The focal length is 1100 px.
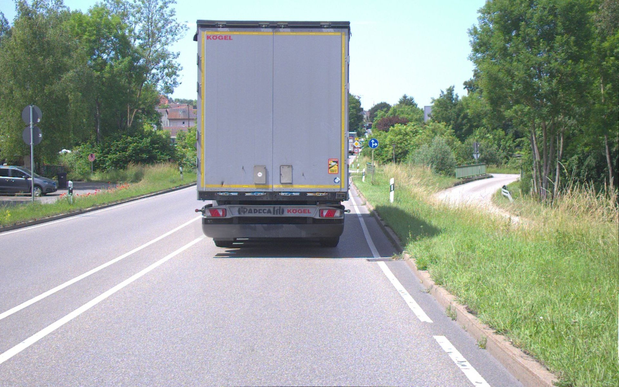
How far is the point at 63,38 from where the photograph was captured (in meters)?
73.6

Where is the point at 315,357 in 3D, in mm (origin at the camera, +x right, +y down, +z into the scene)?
(63, 1369, 9046)

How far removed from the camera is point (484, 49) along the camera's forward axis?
57.3 metres

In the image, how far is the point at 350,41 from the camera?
57.9ft

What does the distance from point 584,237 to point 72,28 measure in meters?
65.6

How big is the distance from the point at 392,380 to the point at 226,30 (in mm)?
10680

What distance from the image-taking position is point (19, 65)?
70.8m

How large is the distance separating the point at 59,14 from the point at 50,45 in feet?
16.1

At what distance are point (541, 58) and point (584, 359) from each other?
49.0 metres

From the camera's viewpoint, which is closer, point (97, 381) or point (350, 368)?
point (97, 381)

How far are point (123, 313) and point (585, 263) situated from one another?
18.3 feet

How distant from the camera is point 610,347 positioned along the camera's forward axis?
25.7 ft

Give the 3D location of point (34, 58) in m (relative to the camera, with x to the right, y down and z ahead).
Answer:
(-17.71, -8.44, 71.81)

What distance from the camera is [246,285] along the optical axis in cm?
1441

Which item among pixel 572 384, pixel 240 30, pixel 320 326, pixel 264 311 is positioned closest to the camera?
pixel 572 384

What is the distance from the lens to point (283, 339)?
996cm

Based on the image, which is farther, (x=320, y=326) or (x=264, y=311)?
(x=264, y=311)

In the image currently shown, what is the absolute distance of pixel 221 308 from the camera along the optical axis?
40.2ft

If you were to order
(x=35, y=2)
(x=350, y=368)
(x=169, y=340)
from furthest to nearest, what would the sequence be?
(x=35, y=2) → (x=169, y=340) → (x=350, y=368)

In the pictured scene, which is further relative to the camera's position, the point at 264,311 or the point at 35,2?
the point at 35,2

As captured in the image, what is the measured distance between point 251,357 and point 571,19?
4924cm

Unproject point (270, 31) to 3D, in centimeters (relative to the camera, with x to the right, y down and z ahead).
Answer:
(-60, -256, 1793)

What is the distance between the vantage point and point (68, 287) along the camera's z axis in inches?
550
